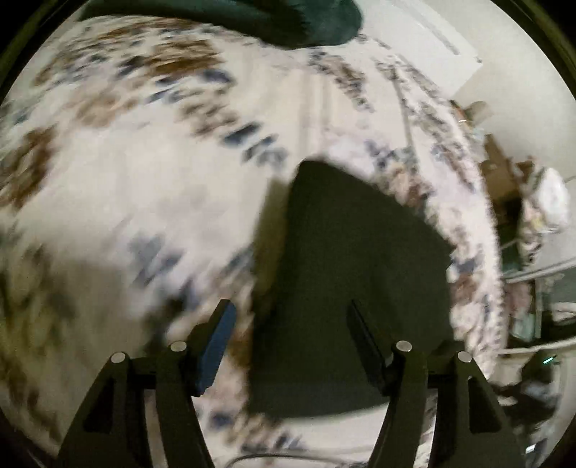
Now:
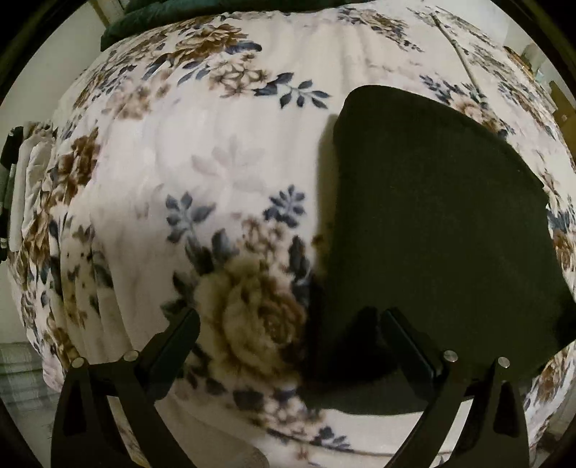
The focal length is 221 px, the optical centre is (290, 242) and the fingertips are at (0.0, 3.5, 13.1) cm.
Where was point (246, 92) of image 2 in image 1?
[213, 136]
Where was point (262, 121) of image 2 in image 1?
[225, 173]
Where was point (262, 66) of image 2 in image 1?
[232, 107]
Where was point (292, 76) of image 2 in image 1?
[257, 130]
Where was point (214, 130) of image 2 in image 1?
[181, 170]
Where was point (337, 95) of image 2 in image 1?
[292, 158]
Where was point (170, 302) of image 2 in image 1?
[141, 344]
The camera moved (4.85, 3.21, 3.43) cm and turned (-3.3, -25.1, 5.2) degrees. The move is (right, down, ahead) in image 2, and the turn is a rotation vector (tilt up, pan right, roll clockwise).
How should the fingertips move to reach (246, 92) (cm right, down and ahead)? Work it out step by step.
In image 1: (213, 136)
Lens distortion: large, but it has little effect on this depth
Without the rotation = (213, 136) rotated by (3.3, 25.1, -5.2) degrees = (303, 130)
Disparity in x = 303 − 246 = 57 px
Pixels from centre = 303 − 290 = 13 px
Depth = (focal length × move right − pixels from centre × move ahead) ÷ disparity = (221 × 4.85 − 13 × 3.43) ÷ 57 = (1071.85 − 44.59) ÷ 57 = 1027.26 ÷ 57 = 18.0 cm
Right of the camera ≈ -4.4 cm
Down from the camera ≈ -15.1 cm
Offset = (right, down, depth) − fingertips = (-4.4, -15.1, 18.0) − (0.0, 3.5, 13.1) = (-4.4, -18.6, 4.9) cm
Between the fingers? no
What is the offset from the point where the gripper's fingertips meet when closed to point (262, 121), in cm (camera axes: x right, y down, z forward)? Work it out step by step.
In image 1: (225, 173)
Lens distortion: large, but it has little effect on this depth
Without the rotation = (225, 173) rotated by (3.3, 25.1, -5.2) degrees = (317, 163)
Disparity in x = 317 − 262 = 55 px
Pixels from centre = 317 − 290 = 27 px
Depth = (focal length × move right − pixels from centre × move ahead) ÷ disparity = (221 × 4.85 − 27 × 3.43) ÷ 55 = (1071.85 − 92.61) ÷ 55 = 979.24 ÷ 55 = 17.8 cm
Right of the camera ≈ -2.6 cm
Down from the camera ≈ -11.0 cm
Offset = (right, down, depth) − fingertips = (-2.6, -11.0, 17.8) − (0.0, 3.5, 13.1) = (-2.6, -14.5, 4.7) cm
Between the fingers? no
